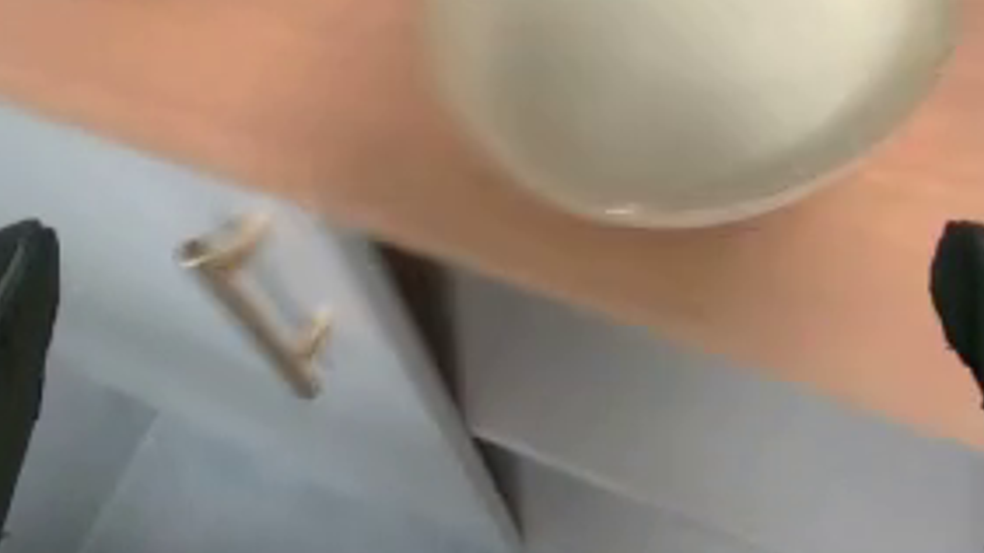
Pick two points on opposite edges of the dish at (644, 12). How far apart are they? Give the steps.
True size: about 13.4 cm
Endpoints: (428, 12), (954, 12)
Size in pixels = 954 - 428 = 526 px
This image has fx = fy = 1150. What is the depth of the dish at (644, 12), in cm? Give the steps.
Depth = focal length * true size / size in pixels = 1150 * 13.4 / 526 = 29.3 cm
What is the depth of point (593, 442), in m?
0.600
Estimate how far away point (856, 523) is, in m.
0.553
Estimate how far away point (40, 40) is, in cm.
35.0
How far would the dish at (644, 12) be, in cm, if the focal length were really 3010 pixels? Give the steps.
Depth = focal length * true size / size in pixels = 3010 * 13.4 / 526 = 76.7 cm
